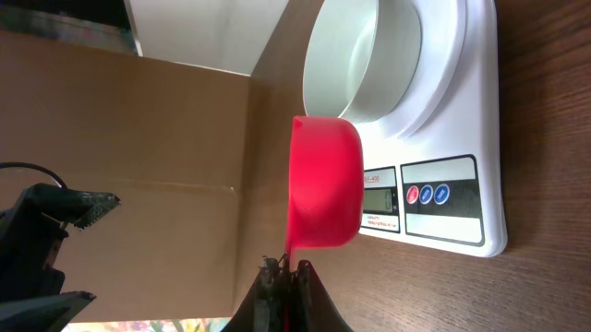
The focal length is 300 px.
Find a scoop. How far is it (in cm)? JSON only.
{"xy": [325, 206], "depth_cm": 10.5}
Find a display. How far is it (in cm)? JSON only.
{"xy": [379, 196], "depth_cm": 26.9}
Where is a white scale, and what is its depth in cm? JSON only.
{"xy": [434, 199], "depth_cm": 21.0}
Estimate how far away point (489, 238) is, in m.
0.172
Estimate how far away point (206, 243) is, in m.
0.947
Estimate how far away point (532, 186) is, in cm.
16.8
